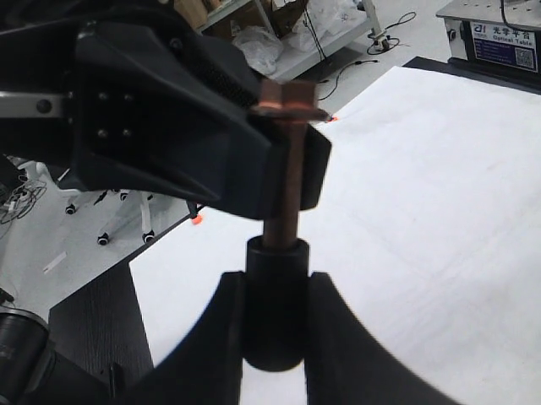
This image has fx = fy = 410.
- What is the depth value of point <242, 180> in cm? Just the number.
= 10.9
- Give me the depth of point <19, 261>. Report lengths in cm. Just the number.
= 278.7
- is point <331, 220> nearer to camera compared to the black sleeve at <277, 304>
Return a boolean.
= False
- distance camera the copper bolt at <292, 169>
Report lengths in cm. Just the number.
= 10.5
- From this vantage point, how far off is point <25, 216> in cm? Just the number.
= 336.4
